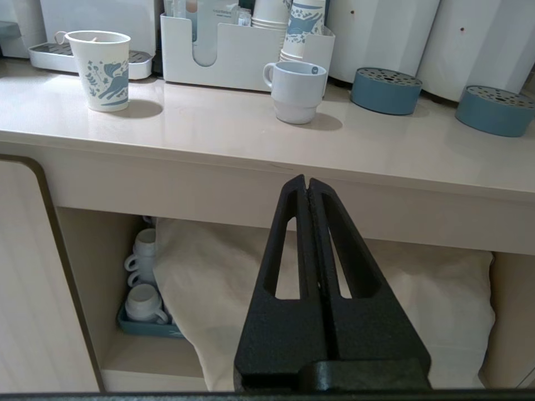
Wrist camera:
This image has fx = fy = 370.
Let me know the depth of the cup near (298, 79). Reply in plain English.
The distance between the lens and the cup near (298, 79) is 0.489 m.

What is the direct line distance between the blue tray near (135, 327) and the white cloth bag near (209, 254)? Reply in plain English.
The white cloth bag near (209, 254) lies at a distance from the blue tray near (135, 327) of about 0.226 m.

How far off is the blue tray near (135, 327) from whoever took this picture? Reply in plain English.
The camera depth at the blue tray near (135, 327) is 0.751 m.

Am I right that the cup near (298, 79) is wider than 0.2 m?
no

